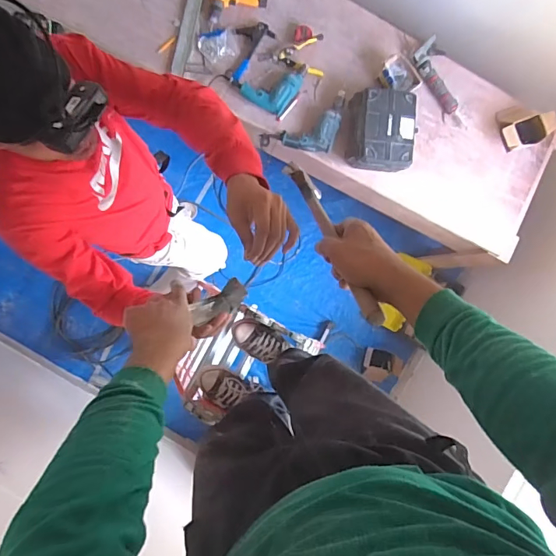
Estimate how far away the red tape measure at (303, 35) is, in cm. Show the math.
Edges: (293, 34), (313, 34)
True span ~ 7.1 cm
Span in the image = 313 - 293 = 20 px
Focal length ~ 440 px
Distance = focal length * true span / span in the image = 440 * 7.1 / 20 = 156.2 cm
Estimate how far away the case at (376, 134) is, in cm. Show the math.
Edges: (380, 86), (380, 171)
True span ~ 30.5 cm
Span in the image = 171 - 86 = 85 px
Distance = focal length * true span / span in the image = 440 * 30.5 / 85 = 157.9 cm
